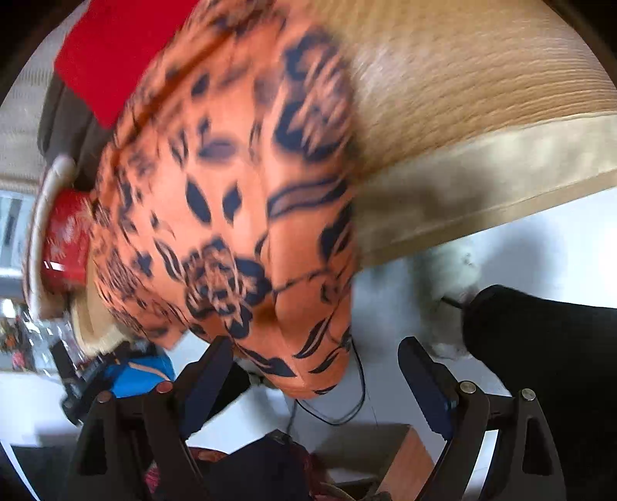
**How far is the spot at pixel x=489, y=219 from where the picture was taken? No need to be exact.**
5 in

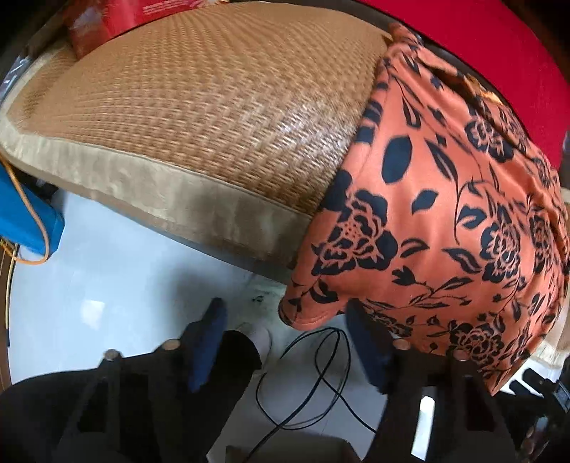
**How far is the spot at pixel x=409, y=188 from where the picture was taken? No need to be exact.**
5 in

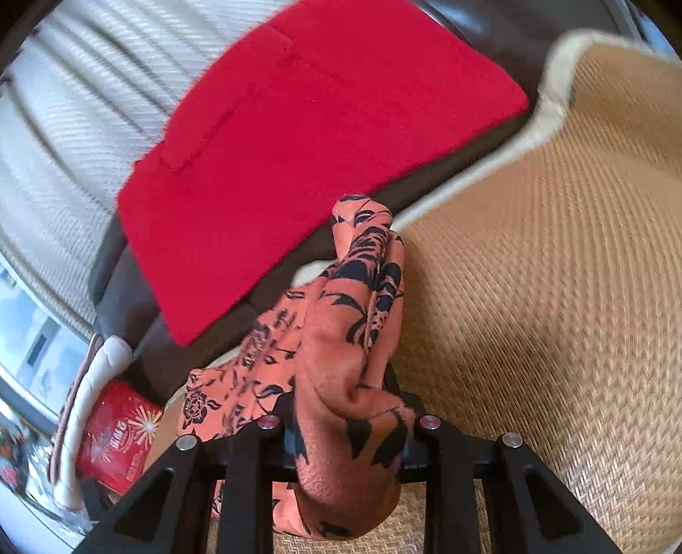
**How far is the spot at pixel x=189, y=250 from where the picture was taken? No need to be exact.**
21 in

